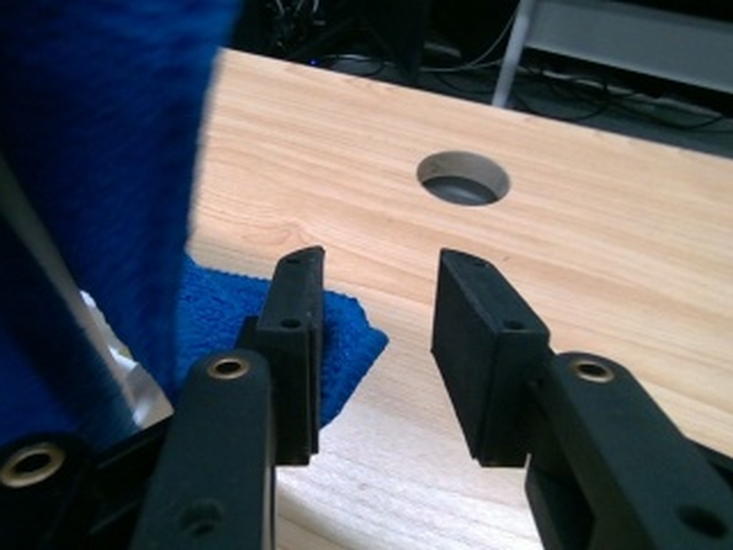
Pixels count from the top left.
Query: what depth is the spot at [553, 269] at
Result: 9.0 inches
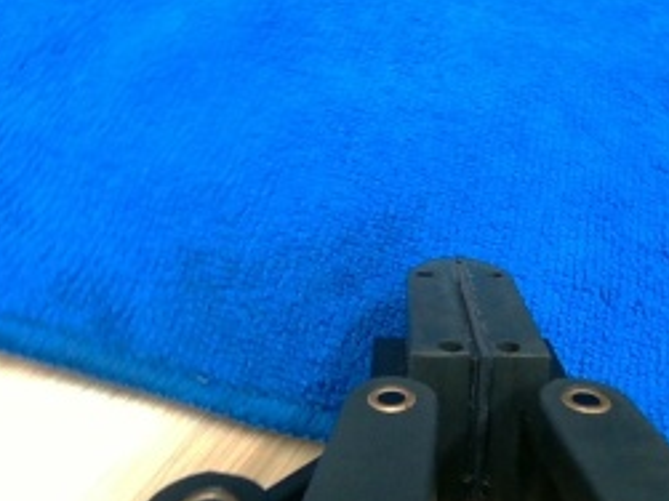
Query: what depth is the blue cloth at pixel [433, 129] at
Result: 7.1 inches
